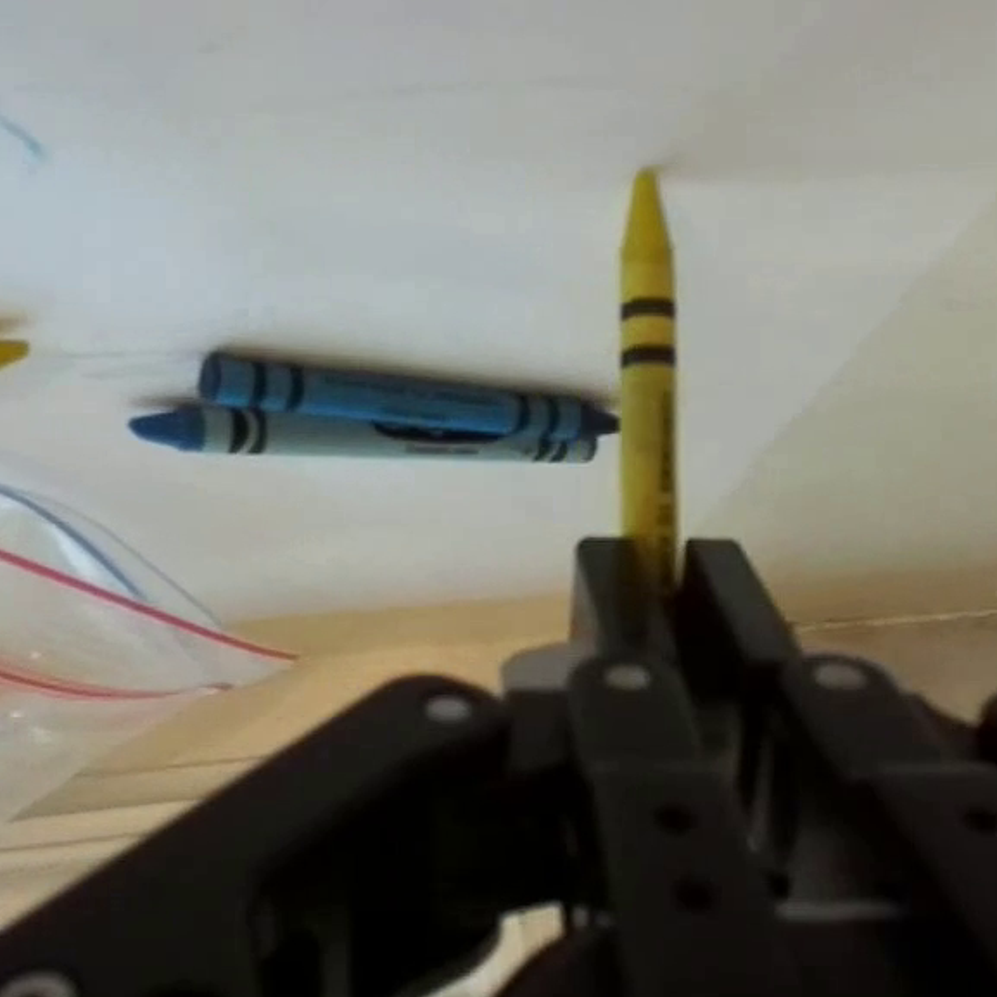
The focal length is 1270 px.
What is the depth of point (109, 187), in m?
0.165
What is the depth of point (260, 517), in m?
0.279
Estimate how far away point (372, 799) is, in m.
0.106
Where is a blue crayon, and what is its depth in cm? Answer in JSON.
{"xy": [203, 427], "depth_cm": 22.4}
